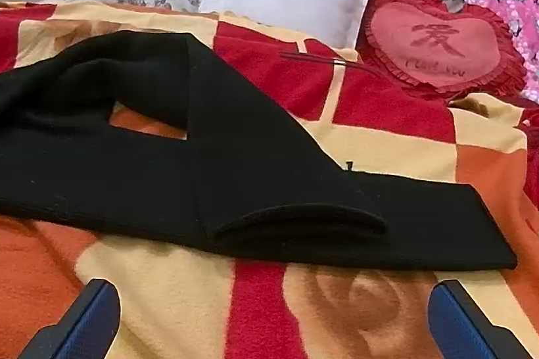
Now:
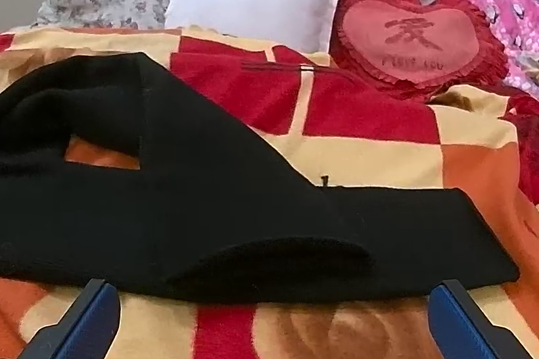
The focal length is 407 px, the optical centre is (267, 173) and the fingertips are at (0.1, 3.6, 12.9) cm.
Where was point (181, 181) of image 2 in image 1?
[225, 152]
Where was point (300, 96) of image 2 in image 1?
[332, 87]
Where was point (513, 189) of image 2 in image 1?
[519, 190]
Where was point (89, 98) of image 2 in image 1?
[138, 71]
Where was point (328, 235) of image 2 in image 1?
[354, 206]
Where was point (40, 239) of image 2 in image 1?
[91, 192]
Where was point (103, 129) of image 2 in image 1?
[150, 100]
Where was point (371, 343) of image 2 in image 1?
[385, 305]
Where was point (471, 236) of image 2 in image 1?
[477, 225]
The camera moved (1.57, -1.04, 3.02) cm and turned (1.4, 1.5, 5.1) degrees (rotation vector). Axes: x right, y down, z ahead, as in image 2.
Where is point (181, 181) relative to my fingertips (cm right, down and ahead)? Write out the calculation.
Same point in image 1: (225, 152)
Lens distortion: small
With the camera's turn undone = (225, 152) rotated by (-1.4, -1.5, -5.1) degrees = (213, 166)
Shift in x = 213 - 181 = 32 px
Pixels from centre = 213 - 267 = -54 px
Depth = (focal length * move right - pixels from centre * move ahead) / shift = (407 * 1.57 - (-54) * 3.02) / 32 = (638.99 - (-163.08)) / 32 = 802.07 / 32 = 25.1 cm
Right of the camera = (x - centre x) * depth / focal length = (181 - 267) * 25.1 / 407 = -5.3 cm
Down from the camera = (y - centre y) * depth / focal length = (181 - 173) * 25.1 / 407 = 0.5 cm
From the fingertips = (right, down, depth) - fingertips = (-5.3, 0.5, 25.1) - (0.1, 3.6, 12.9) = (-5.4, -3.1, 12.2) cm
Is that point where the fingertips would close? no
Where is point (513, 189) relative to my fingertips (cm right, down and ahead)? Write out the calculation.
Same point in image 1: (519, 190)
Lens distortion: too large to triangulate
Estimated depth ~ 27.7 cm
Right of the camera ~ 19.4 cm
Down from the camera ~ 1.2 cm
From the fingertips = (right, down, depth) - fingertips = (19.4, 1.2, 27.7) - (0.1, 3.6, 12.9) = (19.3, -2.4, 14.8) cm
Is that point where the fingertips would close? no
